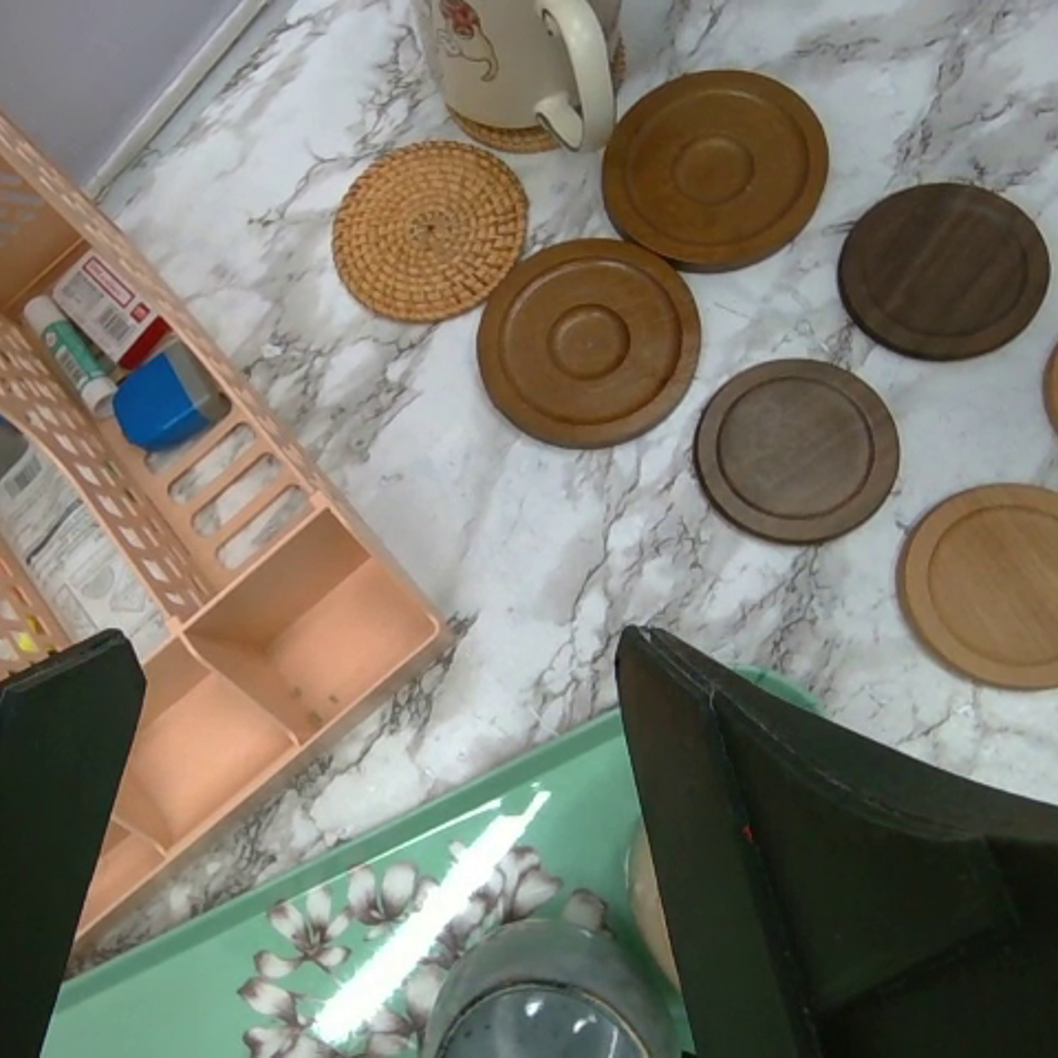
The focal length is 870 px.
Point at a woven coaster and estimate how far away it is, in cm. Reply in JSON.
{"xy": [433, 221], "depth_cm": 46.5}
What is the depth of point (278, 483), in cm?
45.4
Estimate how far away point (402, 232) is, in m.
0.468
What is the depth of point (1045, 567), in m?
0.367
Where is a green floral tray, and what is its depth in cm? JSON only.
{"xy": [325, 964], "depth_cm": 39.9}
